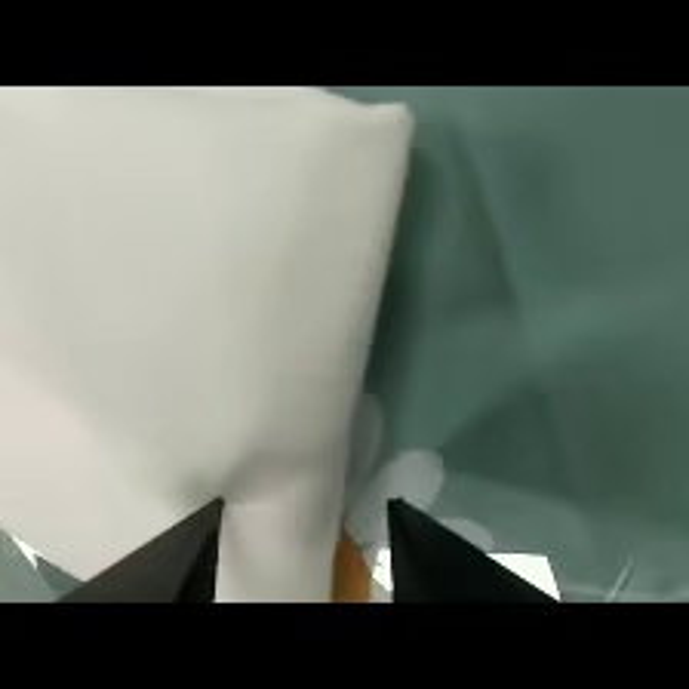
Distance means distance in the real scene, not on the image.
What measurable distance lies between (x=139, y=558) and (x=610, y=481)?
0.12 m

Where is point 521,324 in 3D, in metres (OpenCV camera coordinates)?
(0.056, -0.015, 0.177)

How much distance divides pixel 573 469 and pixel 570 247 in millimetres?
58

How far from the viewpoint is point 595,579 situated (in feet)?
0.63

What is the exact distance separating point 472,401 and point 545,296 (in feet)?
0.12

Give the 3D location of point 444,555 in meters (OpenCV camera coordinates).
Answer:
(0.032, 0.038, 0.155)

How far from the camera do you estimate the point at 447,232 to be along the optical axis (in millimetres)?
180

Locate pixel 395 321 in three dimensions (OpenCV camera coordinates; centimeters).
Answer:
(2.7, -1.8, 20.1)

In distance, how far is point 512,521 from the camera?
0.664ft

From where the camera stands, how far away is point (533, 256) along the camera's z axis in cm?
16.8

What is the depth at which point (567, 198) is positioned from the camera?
0.16 metres

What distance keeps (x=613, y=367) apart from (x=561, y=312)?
0.058ft

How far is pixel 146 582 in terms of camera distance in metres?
0.14

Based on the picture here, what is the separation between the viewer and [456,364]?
0.20m

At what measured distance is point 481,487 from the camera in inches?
8.03

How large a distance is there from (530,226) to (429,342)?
4.5 centimetres

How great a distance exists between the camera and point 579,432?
0.584ft
